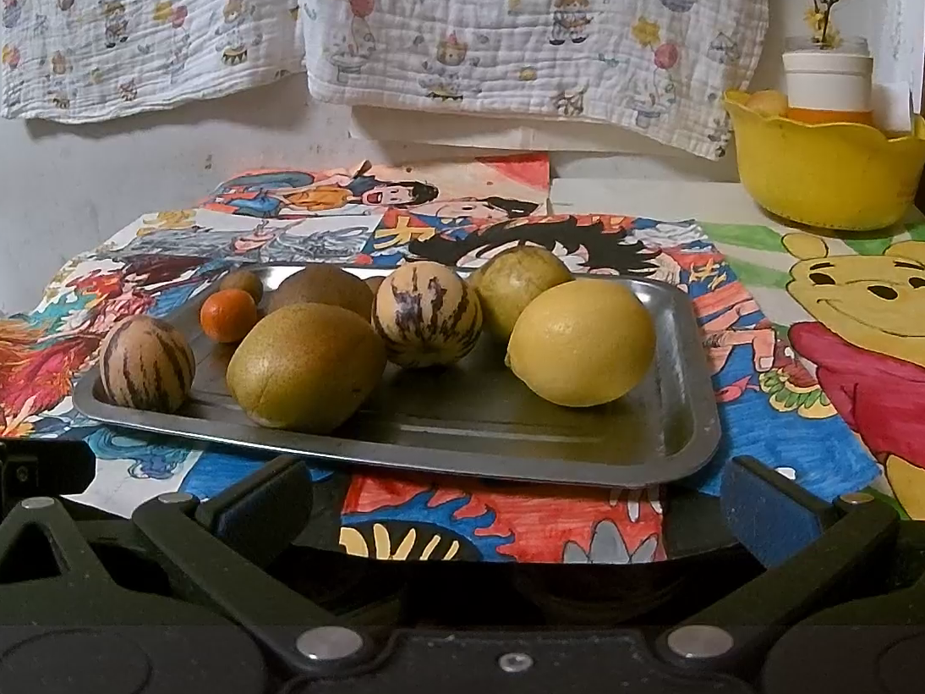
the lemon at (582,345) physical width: 0.058 metres
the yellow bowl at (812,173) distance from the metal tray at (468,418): 0.354 metres
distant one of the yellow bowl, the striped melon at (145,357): the yellow bowl
